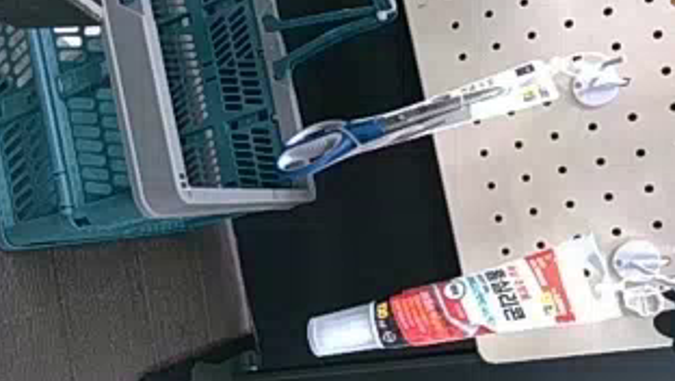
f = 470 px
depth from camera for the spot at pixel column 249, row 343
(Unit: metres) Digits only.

0.602

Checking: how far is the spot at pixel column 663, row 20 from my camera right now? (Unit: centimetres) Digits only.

42.7

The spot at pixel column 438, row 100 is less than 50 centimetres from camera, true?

Yes.

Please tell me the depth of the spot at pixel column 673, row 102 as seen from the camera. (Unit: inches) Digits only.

16.5

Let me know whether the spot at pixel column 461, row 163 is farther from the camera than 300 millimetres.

Yes.

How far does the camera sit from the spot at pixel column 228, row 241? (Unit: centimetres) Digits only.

62.0

